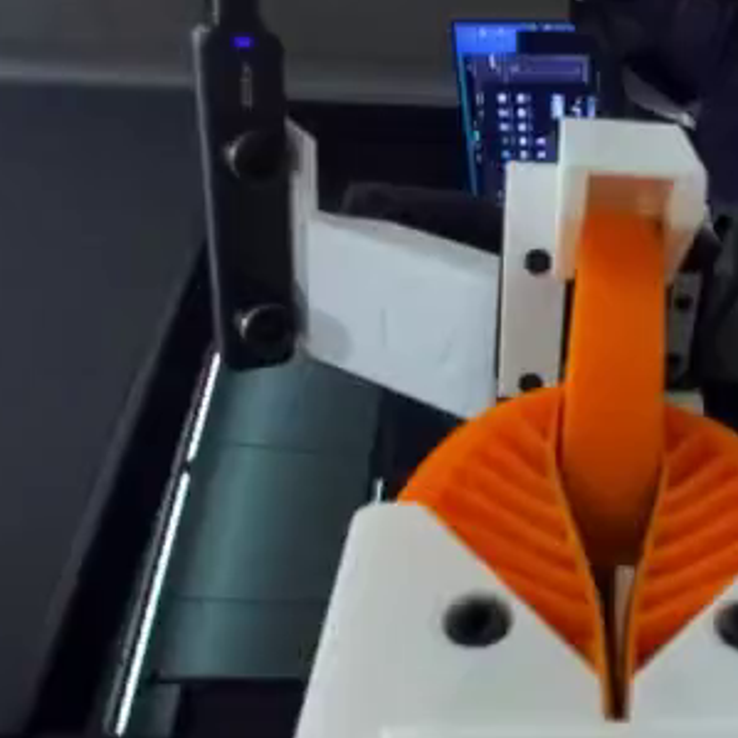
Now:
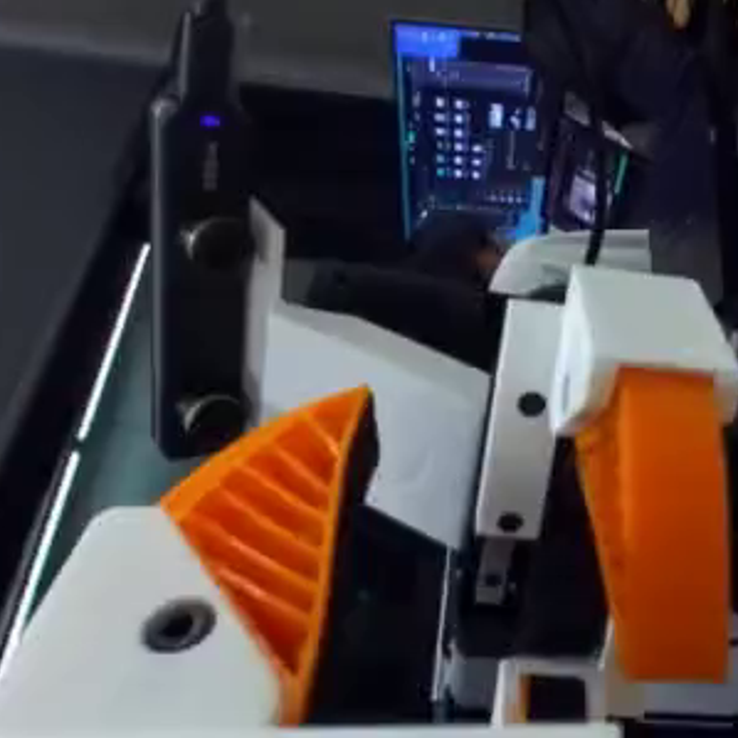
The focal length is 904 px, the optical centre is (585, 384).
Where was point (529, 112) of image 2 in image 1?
[590, 100]
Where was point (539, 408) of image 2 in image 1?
[546, 265]
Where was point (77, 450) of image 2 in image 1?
[187, 472]
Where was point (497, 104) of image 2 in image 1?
[558, 95]
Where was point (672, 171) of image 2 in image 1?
[722, 132]
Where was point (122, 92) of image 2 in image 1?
hidden
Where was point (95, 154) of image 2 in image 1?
[184, 181]
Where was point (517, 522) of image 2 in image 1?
[537, 382]
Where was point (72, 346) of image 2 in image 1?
[174, 364]
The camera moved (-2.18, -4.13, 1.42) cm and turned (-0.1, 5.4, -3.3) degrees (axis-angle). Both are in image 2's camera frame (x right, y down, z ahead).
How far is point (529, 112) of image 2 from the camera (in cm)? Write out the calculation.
Match in image 1: (590, 100)
Lens distortion: small
With the camera's turn undone = (590, 100) rotated by (0.1, -5.4, 3.3) degrees = (521, 96)
Shift in y = 96 − 112 = -16 px
Pixels from centre = 96 − 384 = -288 px
Depth = (focal length × move down − pixels from centre × move ahead) / shift = (904 × (-4.13) − (-288) × 1.42) / (-16) = (-3733.52 − (-408.96)) / (-16) = -3324.56 / (-16) = 207.8 cm
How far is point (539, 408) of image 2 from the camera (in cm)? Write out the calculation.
Match in image 1: (546, 265)
Lens distortion: small
With the camera's turn undone = (546, 265) rotated by (0.1, -5.4, 3.3) degrees = (467, 258)
Shift in y = 258 − 408 = -150 px
Pixels from centre = 258 − 384 = -126 px
Depth = (focal length × move down − pixels from centre × move ahead) / shift = (904 × (-4.13) − (-126) × 1.42) / (-150) = (-3733.52 − (-178.92)) / (-150) = -3554.6 / (-150) = 23.7 cm
